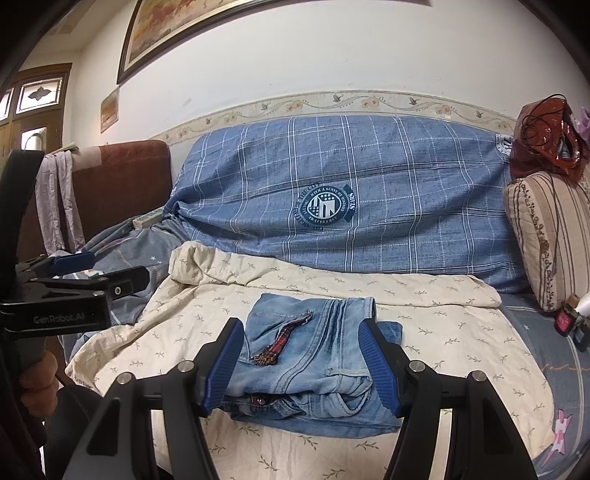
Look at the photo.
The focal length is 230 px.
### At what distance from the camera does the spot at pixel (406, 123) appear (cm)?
50.5

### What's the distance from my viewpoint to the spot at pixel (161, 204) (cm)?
98.2

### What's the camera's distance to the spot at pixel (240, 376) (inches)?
9.1

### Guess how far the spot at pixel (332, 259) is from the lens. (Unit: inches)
21.8

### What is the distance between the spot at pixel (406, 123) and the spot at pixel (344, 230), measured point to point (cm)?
37.5

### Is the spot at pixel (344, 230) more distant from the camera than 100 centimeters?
no

